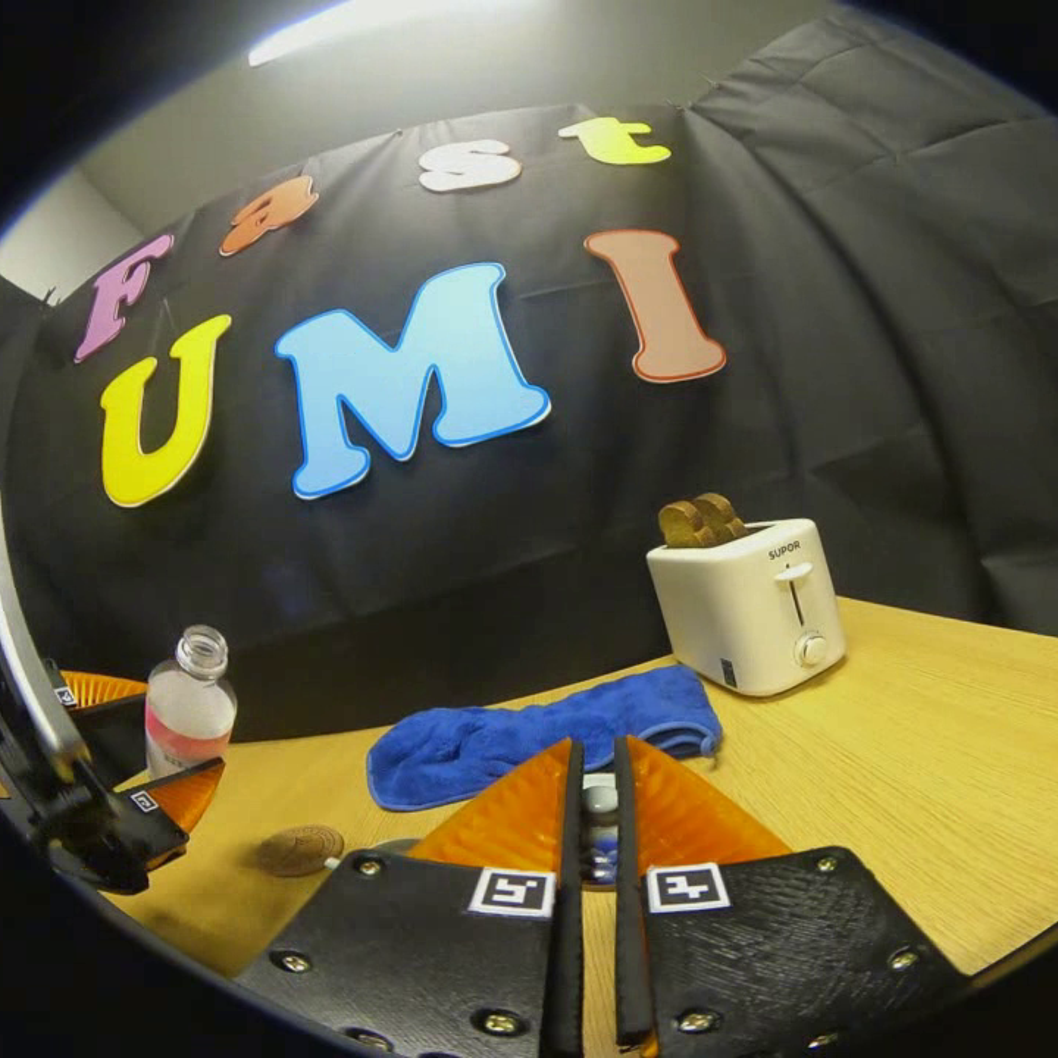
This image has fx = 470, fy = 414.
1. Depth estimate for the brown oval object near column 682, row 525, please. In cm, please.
That's 47.0cm.
